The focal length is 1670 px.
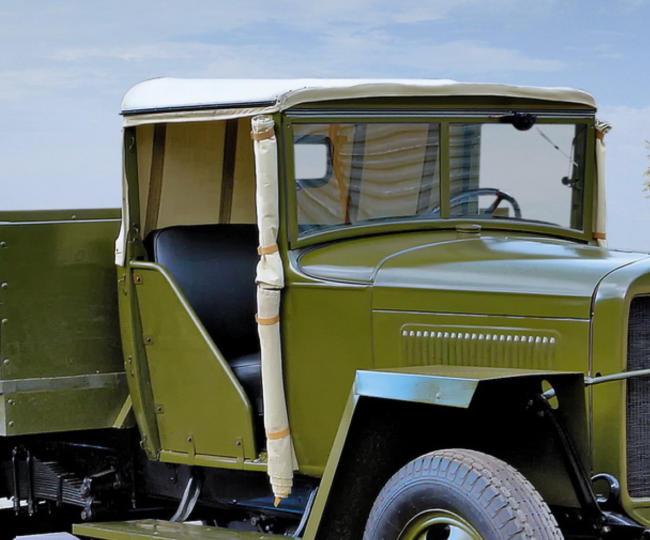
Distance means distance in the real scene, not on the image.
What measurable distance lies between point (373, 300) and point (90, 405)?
66.1 inches

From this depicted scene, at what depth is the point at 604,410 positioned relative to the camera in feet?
18.5

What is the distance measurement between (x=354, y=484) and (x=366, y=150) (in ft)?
4.61

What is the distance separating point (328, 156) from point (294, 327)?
0.69 meters

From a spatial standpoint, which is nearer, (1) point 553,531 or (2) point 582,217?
(1) point 553,531

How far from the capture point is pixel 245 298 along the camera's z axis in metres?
7.54

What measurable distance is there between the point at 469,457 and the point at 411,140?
70.1 inches

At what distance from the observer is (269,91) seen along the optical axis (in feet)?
21.6

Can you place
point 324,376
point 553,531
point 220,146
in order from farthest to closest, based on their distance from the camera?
point 220,146
point 324,376
point 553,531

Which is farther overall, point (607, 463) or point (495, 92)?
point (495, 92)

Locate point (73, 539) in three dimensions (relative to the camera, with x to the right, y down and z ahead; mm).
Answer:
(-1601, 1721, 10755)

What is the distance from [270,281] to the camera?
21.0 ft

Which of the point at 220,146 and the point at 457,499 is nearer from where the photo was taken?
the point at 457,499

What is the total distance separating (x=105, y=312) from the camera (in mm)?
7383

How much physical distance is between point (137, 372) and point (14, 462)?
3.17 ft

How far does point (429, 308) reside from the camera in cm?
605

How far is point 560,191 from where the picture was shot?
7.18m

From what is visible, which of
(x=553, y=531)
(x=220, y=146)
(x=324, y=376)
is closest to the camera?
(x=553, y=531)

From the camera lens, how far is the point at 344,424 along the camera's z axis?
230 inches

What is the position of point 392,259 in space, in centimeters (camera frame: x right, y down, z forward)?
(25, -4, 627)

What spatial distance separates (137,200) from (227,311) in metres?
0.66

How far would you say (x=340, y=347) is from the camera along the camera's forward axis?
6329 mm

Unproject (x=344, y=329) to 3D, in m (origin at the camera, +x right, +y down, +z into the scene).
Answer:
(0.07, 0.22, 6.30)
